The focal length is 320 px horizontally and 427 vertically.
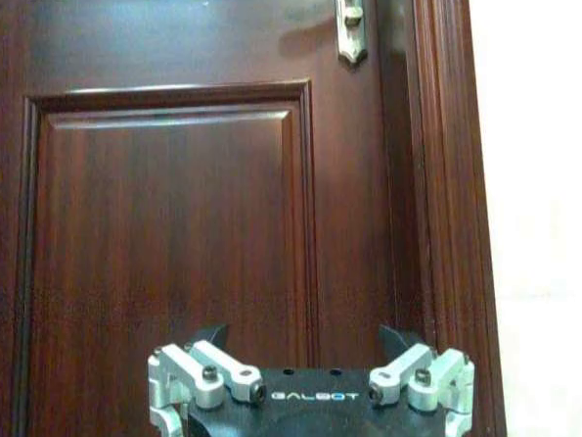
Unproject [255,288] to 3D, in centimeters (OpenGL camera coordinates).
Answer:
(-5.1, -7.6, -45.7)

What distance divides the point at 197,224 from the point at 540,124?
1.506 feet

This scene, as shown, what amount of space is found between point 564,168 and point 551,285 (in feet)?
0.35

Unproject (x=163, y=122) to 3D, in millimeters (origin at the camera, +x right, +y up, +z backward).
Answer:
(-193, 108, -479)

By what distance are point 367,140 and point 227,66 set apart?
230 millimetres

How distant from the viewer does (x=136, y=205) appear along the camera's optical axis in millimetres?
466

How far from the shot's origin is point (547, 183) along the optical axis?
37.8cm

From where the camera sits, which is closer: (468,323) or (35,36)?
(468,323)

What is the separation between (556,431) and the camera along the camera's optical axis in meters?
0.35

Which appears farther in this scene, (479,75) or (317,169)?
(317,169)

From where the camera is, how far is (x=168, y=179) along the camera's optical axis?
0.47 m

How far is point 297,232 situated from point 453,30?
27.5 cm

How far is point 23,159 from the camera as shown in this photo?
0.46 metres

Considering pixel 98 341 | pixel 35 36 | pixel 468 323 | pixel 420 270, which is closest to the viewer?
pixel 468 323

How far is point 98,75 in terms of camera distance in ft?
1.58

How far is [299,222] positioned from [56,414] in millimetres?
401

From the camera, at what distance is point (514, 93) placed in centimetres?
39.1

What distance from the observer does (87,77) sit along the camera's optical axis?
18.92 inches

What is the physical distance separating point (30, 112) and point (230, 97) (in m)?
0.30

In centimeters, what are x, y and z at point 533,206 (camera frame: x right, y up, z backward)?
(28.8, 1.1, -37.5)

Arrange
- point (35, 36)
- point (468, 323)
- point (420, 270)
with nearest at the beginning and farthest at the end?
point (468, 323), point (420, 270), point (35, 36)

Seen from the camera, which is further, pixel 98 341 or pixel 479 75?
pixel 98 341

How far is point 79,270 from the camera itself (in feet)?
1.49
